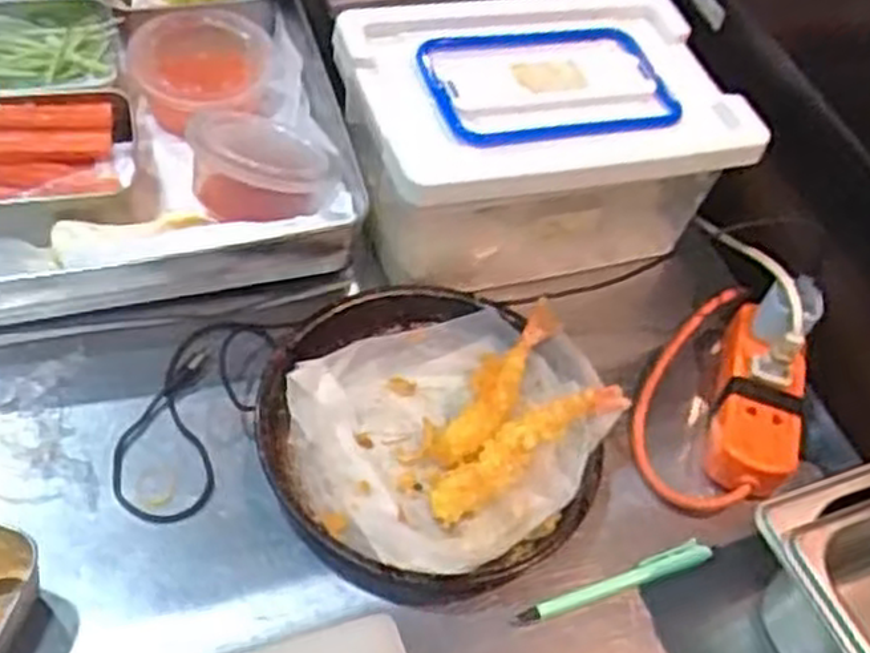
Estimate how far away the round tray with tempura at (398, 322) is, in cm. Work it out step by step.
Edges: (257, 446), (603, 446)
True size across the line of sight ≈ 21.5 cm
Size in the image = 603 − 257 = 346 px
Focal length ≈ 970 px
Distance = focal length × true size / size in the image = 970 × 21.5 / 346 = 60.3 cm
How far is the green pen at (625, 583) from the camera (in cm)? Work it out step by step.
Edges: (516, 624), (711, 547)
True size across the line of sight ≈ 12.6 cm
Size in the image = √((711 − 516)² + (624 − 547)²) = 210 px
Distance = focal length × true size / size in the image = 970 × 12.6 / 210 = 58.2 cm
